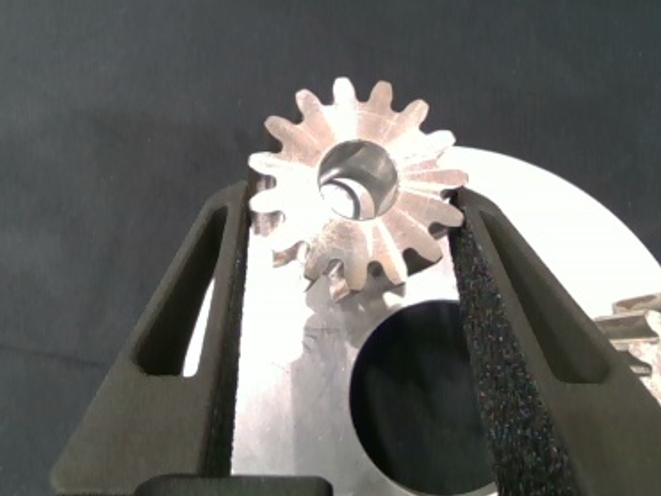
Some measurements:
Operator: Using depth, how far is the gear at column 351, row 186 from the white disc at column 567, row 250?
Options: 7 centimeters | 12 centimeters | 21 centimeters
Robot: 7 centimeters
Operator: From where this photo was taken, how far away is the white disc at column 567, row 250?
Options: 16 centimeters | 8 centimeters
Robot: 16 centimeters
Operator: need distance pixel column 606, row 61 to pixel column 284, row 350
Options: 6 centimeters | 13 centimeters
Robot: 13 centimeters
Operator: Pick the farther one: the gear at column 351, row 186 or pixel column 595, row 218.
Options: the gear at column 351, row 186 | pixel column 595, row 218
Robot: pixel column 595, row 218
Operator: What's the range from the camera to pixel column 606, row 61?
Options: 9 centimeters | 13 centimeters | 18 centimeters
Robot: 18 centimeters
